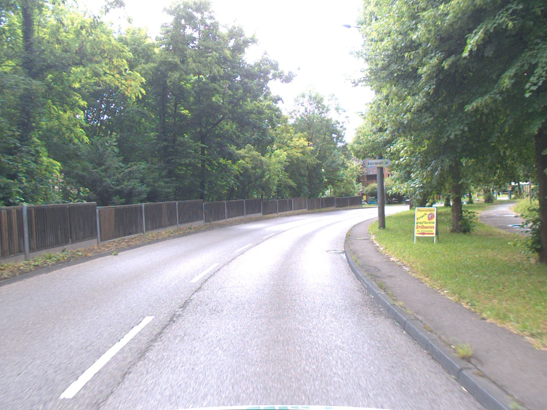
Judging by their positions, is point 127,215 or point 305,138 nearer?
point 127,215

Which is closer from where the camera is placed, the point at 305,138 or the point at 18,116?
the point at 18,116

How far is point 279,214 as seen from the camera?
1706 inches

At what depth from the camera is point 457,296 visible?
8164mm

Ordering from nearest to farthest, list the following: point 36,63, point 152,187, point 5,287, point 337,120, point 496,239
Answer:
point 5,287 → point 36,63 → point 496,239 → point 152,187 → point 337,120

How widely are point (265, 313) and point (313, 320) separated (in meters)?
0.72

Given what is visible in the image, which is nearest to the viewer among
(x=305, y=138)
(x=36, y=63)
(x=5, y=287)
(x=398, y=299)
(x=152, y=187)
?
(x=398, y=299)

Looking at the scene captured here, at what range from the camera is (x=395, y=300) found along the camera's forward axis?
811 centimetres

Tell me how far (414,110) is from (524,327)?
498 cm

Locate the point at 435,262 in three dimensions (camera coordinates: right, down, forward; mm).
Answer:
(3255, 1105, 11195)

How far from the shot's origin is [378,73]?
11287mm

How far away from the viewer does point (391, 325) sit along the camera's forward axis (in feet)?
23.1

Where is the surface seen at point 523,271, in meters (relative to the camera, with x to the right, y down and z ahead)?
(4.43, 1.12, 9.92)

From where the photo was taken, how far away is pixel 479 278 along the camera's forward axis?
30.2ft

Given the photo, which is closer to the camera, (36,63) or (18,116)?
(36,63)

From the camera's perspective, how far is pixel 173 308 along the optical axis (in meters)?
7.82

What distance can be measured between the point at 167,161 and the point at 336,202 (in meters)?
32.4

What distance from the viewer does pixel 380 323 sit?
7286mm

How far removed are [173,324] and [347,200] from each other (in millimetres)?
54788

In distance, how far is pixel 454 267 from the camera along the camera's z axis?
1000 centimetres

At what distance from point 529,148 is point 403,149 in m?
3.03

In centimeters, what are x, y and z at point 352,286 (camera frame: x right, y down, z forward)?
(148, 146, 1042)

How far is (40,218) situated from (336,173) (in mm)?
49600
